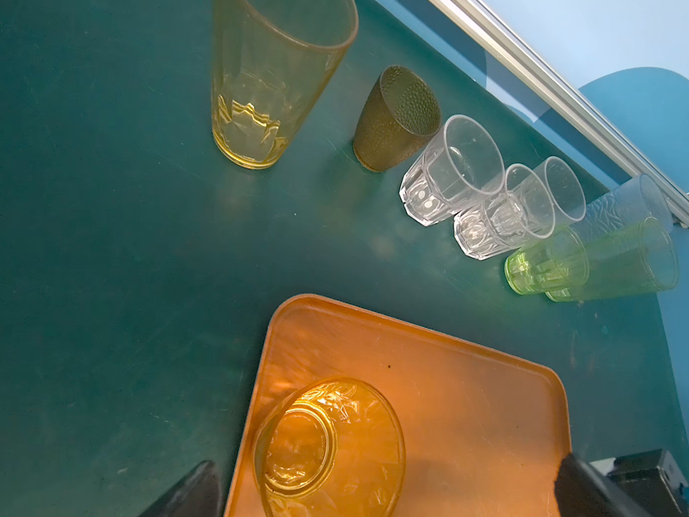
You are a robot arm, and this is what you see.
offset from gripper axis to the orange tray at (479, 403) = Right by 101 mm, down by 181 mm.
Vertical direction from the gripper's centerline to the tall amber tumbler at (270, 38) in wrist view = Up.
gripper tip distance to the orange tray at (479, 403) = 288 mm.
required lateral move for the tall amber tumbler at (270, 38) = Left.
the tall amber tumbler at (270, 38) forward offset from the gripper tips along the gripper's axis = 151 mm.
